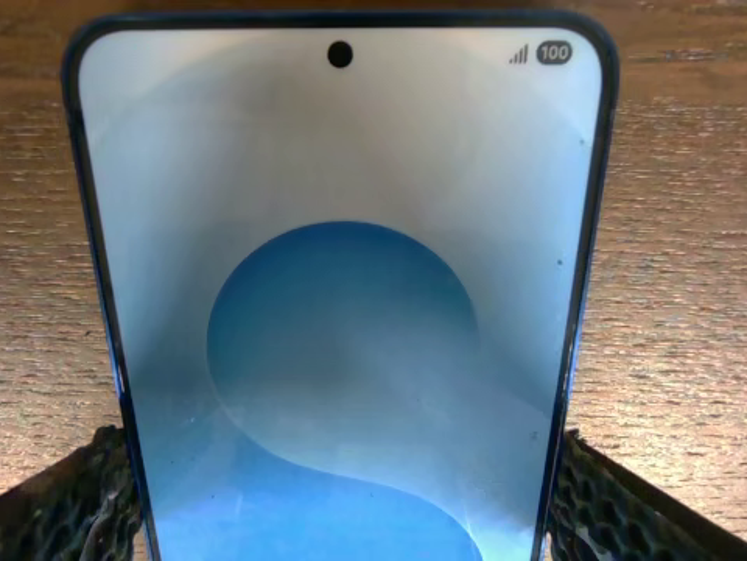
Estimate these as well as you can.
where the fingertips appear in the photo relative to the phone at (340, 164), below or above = below
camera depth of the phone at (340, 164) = 6.8cm
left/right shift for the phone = left 0.1cm
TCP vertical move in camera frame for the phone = up
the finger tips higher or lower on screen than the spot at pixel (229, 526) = higher
